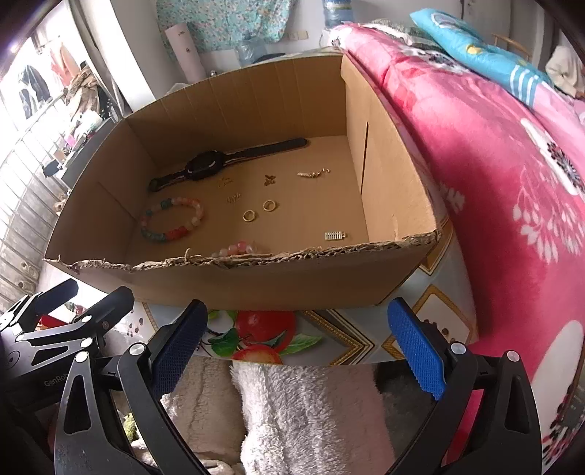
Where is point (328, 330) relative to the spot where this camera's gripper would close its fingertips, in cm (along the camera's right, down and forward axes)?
(2.1, 3.2, 3.2)

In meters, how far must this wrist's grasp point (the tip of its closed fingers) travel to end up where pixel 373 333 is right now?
0.070

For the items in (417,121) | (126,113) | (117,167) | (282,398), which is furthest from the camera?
(126,113)

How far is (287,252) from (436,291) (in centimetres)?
13.4

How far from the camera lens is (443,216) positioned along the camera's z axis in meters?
0.196

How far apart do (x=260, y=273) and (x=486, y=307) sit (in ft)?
0.779

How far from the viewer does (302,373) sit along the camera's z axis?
0.163 m

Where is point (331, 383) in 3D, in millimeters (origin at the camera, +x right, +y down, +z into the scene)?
(28, 120, 161)

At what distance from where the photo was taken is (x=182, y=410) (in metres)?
0.158

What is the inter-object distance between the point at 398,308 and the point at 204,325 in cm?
9.4

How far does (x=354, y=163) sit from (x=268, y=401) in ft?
0.802

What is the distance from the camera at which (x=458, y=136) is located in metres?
0.216

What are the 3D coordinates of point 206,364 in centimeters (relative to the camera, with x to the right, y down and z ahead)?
(-9.8, 13.1, 19.8)

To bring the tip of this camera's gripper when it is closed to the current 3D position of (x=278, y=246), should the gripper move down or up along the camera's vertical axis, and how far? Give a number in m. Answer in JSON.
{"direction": "up", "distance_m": 0.032}

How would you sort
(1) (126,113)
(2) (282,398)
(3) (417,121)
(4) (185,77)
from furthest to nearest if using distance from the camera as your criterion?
(4) (185,77) → (1) (126,113) → (3) (417,121) → (2) (282,398)

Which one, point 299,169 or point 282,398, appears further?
point 299,169

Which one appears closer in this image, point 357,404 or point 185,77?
point 357,404

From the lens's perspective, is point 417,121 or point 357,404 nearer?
point 357,404

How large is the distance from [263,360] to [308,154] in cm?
22.2

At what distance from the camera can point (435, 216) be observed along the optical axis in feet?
0.221

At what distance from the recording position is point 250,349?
0.161 meters

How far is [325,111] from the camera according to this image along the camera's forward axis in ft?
0.759

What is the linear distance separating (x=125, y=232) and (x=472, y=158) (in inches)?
17.51

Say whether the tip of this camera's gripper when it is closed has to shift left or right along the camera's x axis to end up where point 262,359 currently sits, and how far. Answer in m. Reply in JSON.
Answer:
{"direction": "left", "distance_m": 0.030}

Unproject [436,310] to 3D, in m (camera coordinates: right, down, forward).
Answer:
(0.111, 0.056, 0.152)

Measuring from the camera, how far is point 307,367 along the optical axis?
0.545 feet

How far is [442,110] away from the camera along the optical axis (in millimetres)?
237
